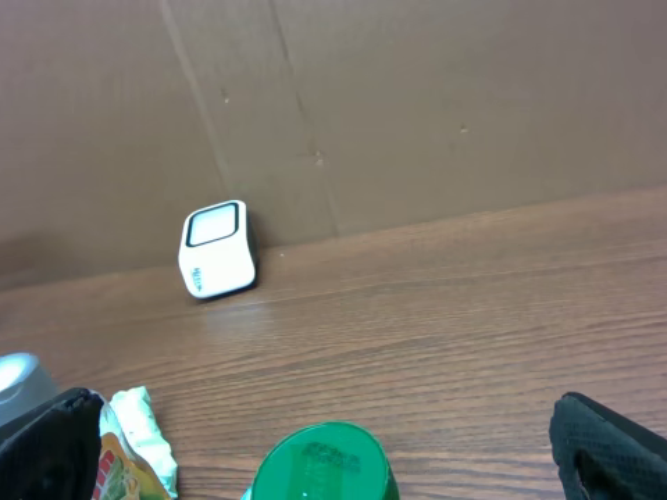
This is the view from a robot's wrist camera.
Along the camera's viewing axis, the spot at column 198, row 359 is 47.0 cm out.
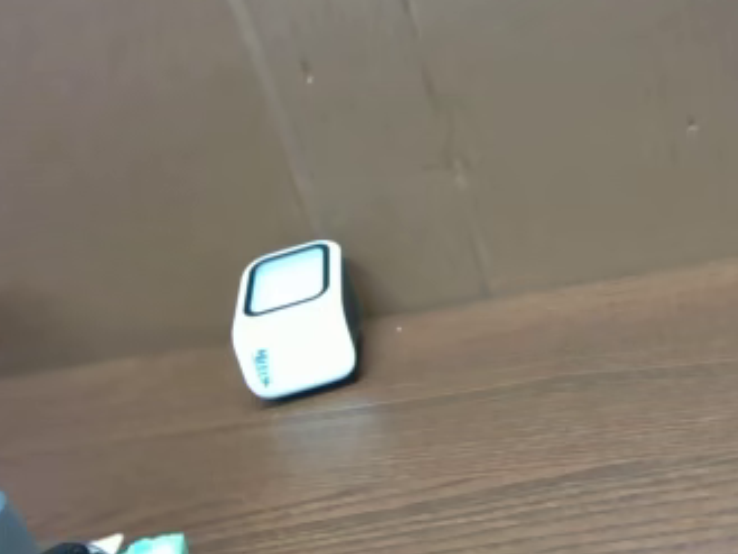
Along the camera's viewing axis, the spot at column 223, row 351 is 75.0 cm out.
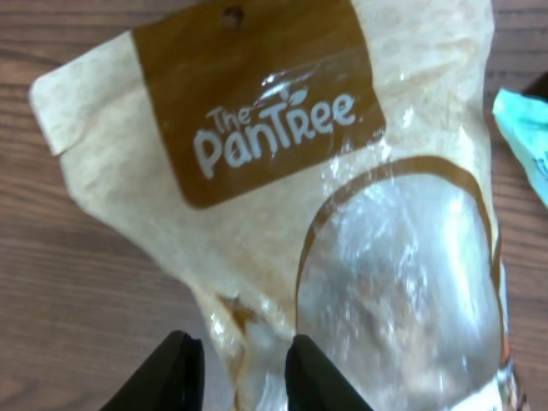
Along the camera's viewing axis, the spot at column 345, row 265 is 14.7 cm out.
